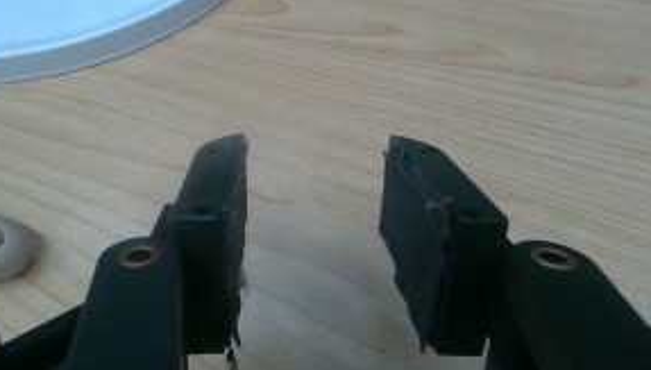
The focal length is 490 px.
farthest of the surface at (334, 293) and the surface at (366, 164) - The surface at (366, 164)
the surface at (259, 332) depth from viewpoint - 123 millimeters
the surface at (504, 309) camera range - 74 millimeters
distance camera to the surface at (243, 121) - 169 millimeters
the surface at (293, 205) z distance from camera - 147 millimeters
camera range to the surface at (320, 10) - 211 millimeters
